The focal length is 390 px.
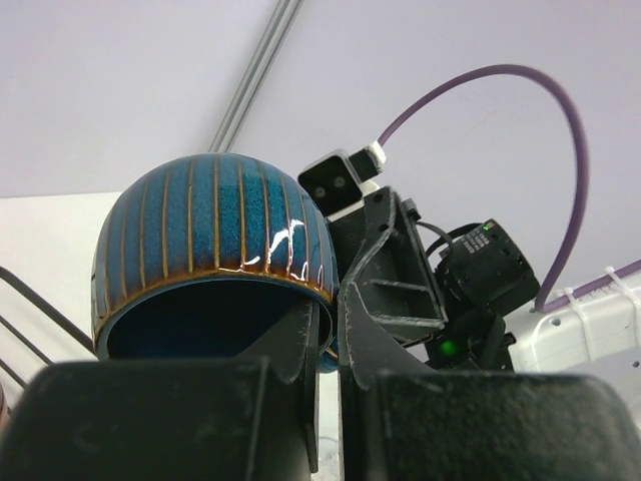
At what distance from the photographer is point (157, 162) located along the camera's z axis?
30.08 inches

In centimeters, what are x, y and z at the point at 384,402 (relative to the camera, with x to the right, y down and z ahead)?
(0.5, 1.3, 3.2)

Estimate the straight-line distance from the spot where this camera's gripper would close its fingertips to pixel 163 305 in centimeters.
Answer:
6.4

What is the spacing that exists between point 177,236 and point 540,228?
69.8 centimetres

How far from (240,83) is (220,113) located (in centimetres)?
7.5

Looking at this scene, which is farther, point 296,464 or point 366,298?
point 366,298

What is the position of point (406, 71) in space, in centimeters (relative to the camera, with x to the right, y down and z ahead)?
(14.7, -31.1, 71.4)

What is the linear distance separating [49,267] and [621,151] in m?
0.843

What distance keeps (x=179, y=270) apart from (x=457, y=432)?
88mm

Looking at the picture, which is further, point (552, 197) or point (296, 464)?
point (552, 197)

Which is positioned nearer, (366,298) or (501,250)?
(366,298)

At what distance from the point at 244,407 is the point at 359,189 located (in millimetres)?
280

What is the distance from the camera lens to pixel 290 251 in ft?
0.378

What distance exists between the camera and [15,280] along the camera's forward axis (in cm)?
44.6

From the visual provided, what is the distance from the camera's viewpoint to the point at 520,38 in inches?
25.15

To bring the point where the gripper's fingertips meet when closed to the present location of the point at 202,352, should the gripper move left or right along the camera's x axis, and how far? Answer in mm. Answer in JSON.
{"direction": "left", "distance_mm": 50}

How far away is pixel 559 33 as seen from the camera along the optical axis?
0.618m

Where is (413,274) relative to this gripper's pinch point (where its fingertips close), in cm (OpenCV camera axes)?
(5.3, 0.1, 9.2)

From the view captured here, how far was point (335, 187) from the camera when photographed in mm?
308

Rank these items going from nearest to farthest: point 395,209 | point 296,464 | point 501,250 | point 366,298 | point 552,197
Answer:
point 296,464 < point 366,298 < point 395,209 < point 501,250 < point 552,197

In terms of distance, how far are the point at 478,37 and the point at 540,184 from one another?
272 millimetres

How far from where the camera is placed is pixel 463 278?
0.304 meters

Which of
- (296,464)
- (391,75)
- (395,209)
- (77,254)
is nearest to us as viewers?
(296,464)

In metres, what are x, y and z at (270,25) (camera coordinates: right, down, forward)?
(-0.109, -0.429, 0.773)

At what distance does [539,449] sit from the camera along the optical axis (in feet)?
0.096

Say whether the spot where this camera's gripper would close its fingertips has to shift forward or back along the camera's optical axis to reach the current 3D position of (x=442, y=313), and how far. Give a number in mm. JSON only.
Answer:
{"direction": "forward", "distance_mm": 83}

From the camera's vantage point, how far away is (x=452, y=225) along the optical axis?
72.7 cm
